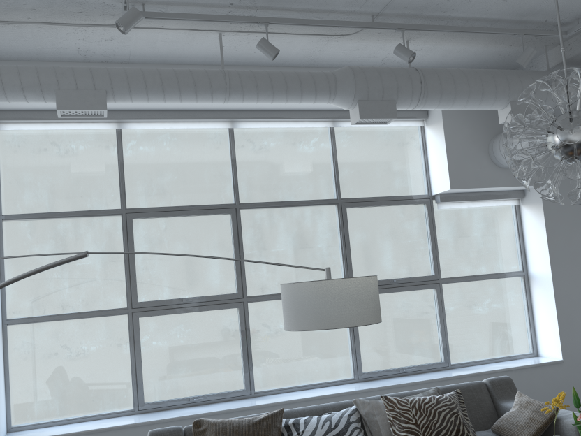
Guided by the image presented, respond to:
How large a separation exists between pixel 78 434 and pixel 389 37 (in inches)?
142

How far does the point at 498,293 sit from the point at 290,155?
11130mm

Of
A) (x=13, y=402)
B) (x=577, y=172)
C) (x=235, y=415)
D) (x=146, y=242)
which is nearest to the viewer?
(x=577, y=172)

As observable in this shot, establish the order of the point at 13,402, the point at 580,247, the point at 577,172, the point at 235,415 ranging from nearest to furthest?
the point at 577,172 → the point at 235,415 → the point at 580,247 → the point at 13,402

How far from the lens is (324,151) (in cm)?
2524

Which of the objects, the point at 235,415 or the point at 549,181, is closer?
the point at 549,181

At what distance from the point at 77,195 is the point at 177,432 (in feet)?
52.7

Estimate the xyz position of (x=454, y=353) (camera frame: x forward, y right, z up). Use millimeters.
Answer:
(25730, 6834, -5670)

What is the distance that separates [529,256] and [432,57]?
2112 millimetres

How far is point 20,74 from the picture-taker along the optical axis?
3.78 metres

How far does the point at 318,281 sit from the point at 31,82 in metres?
2.37

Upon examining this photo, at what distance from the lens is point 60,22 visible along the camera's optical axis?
3909 millimetres

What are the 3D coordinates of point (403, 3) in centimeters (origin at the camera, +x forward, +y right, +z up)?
(407, 74, 141)

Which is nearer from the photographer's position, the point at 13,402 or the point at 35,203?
the point at 13,402

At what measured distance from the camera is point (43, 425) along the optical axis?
4.49m

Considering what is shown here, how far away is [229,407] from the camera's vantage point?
4641 mm

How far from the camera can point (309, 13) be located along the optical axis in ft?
13.5

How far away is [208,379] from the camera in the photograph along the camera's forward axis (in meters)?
20.1

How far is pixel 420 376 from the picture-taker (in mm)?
5218

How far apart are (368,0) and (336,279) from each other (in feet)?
7.28

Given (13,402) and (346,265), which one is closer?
(346,265)

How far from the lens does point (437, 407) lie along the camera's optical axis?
3757mm

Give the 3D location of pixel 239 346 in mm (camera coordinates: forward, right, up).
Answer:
(21211, -1762, -4401)
